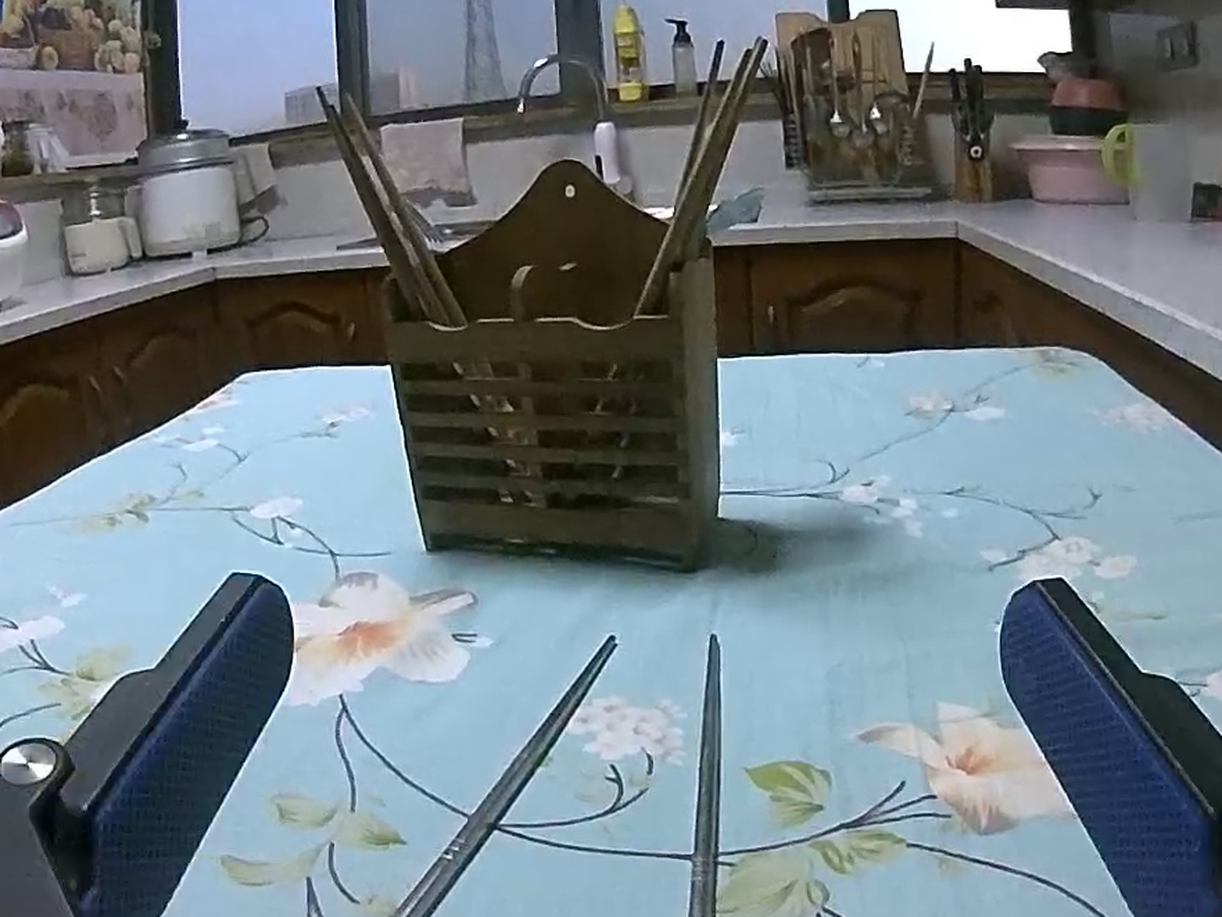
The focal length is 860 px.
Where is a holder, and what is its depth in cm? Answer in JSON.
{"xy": [559, 441], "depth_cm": 38.5}
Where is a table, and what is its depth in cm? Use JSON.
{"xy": [1107, 479], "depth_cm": 41.5}
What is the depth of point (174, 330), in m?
1.470
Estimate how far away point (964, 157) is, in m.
1.671
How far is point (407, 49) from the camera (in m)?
2.179
